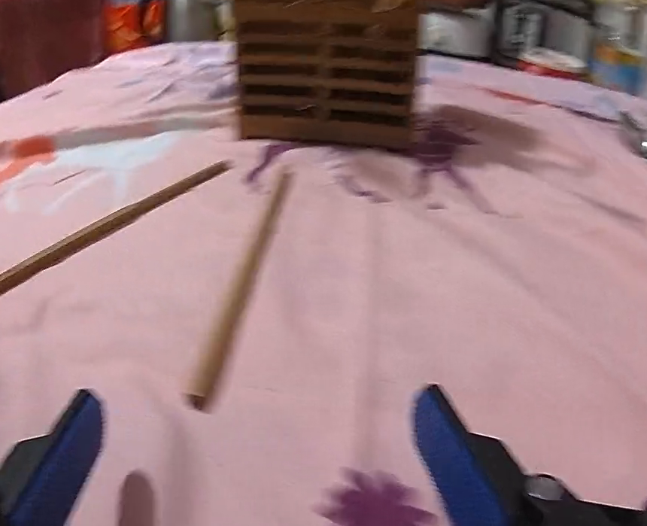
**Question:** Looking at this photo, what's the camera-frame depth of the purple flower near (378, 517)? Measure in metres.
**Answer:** 0.116 m

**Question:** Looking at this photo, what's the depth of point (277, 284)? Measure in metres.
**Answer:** 0.205 m

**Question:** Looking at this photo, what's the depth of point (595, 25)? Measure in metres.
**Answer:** 0.795 m

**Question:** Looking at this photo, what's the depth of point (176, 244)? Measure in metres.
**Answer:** 0.228 m

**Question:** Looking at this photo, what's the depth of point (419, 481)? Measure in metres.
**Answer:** 0.126 m

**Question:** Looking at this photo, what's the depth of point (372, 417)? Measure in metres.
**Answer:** 0.147 m

